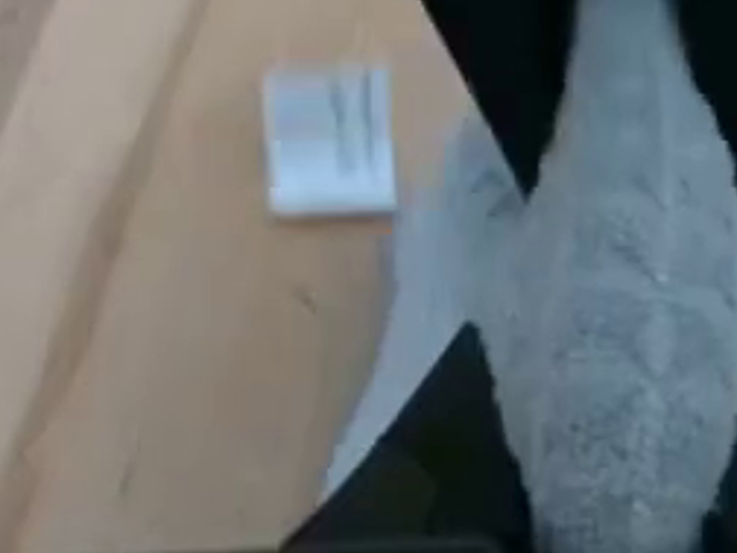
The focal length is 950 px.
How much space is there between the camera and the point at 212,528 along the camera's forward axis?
0.244m

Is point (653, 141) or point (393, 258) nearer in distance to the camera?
point (653, 141)

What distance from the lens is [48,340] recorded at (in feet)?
0.861

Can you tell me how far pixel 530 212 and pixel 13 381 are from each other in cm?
20.6

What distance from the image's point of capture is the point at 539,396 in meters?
0.075

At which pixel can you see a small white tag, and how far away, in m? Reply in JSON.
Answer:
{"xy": [326, 144], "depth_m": 0.266}

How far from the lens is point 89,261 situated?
267mm

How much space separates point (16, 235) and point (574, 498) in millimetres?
233

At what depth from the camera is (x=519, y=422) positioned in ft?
0.251

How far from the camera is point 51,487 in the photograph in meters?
0.252

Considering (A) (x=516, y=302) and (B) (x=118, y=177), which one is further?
(B) (x=118, y=177)

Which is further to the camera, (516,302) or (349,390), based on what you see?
(349,390)

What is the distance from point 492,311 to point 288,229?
0.175m

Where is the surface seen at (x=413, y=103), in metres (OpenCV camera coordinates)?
(0.013, -0.049, 0.267)

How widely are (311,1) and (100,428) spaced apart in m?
0.133

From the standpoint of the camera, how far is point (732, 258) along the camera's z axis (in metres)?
0.077

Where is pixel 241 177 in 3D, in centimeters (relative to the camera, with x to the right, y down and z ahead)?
(-3.5, -2.8, 26.8)

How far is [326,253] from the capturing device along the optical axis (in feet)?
0.849
